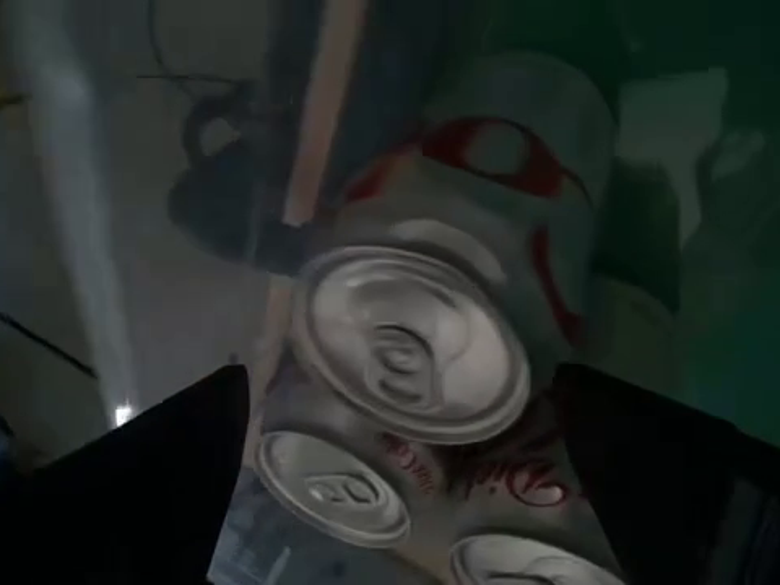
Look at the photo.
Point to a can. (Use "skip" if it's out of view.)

[413, 345]

